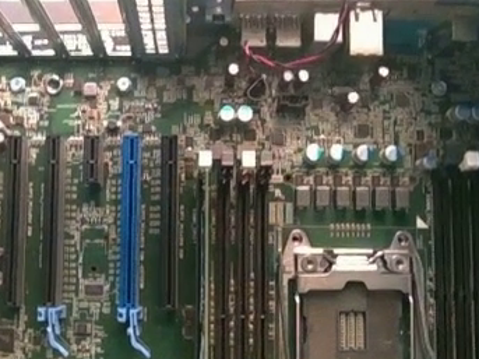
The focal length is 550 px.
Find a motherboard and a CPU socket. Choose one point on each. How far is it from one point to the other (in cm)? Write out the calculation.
Motherboard: pixel (162, 243), depth: about 28.8 cm
CPU socket: pixel (354, 347), depth: about 28.5 cm
Gap in the image plane: about 11.3 cm
Depth gap = 28.8 - 28.5 = 0.3 cm
Total distance = sqrt(gap in the image plane^2 + depth gap^2) = sqrt(11.3^2 + 0.3^2) = 11.3 cm
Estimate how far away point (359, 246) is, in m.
0.292
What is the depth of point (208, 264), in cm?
28.9
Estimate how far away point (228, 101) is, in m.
0.301
